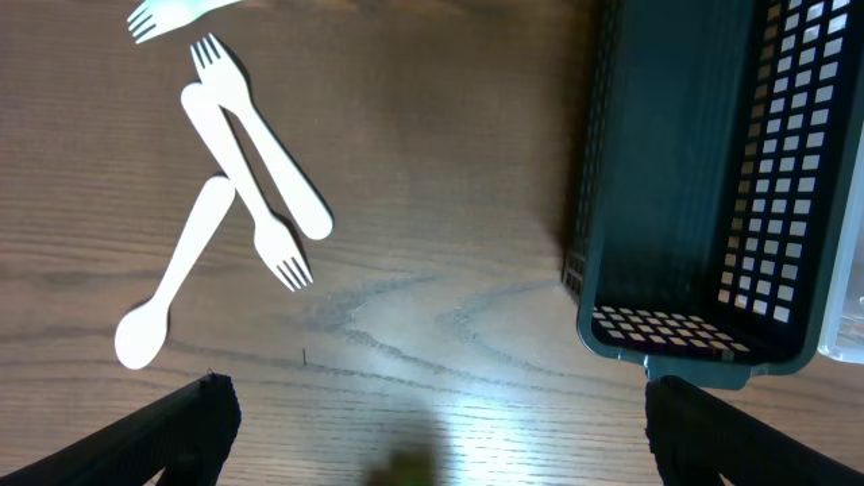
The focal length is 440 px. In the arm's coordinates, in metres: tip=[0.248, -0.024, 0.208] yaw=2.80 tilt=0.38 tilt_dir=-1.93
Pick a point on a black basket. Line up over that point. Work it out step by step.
Black basket: at (726, 115)
Where the gripper would land: (432, 267)
Gap right in the picture ≈ 0.203 m
Gap up in the picture ≈ 0.108 m
Picture right, in the arm's axes = (cos(yaw), sin(yaw)) = (cos(2.80), sin(2.80)) = (-0.942, 0.335)
Picture up, in the arm's axes = (-sin(yaw), cos(yaw)) = (-0.335, -0.942)
Move = gap right × picture right + gap up × picture up = 0.203 × (-0.942, 0.335) + 0.108 × (-0.335, -0.942) = (-0.227, -0.034) m
Goal = tip + move = (0.248, -0.024) + (-0.227, -0.034) = (0.021, -0.058) m
Length of the move = √((-0.227)² + (-0.034)²) = 0.230 m
Already lined up (within 0.02 m)? 0.230 ≥ 0.02, so no
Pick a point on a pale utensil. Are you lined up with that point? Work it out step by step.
Pale utensil: at (223, 80)
Where the gripper would land: (432, 267)
Gap right in the picture ≈ -0.147 m
Gap up in the picture ≈ 0.129 m
Picture right, in the arm's axes = (cos(yaw), sin(yaw)) = (cos(2.80), sin(2.80)) = (-0.942, 0.335)
Picture up, in the arm's axes = (-sin(yaw), cos(yaw)) = (-0.335, -0.942)
Move = gap right × picture right + gap up × picture up = -0.147 × (-0.942, 0.335) + 0.129 × (-0.335, -0.942) = (0.095, -0.171) m
Goal = tip + move = (0.248, -0.024) + (0.095, -0.171) = (0.343, -0.195) m
Length of the move = √(0.095² + (-0.171)²) = 0.196 m
Lined up (within 0.02 m)? 0.196 ≥ 0.02, so no
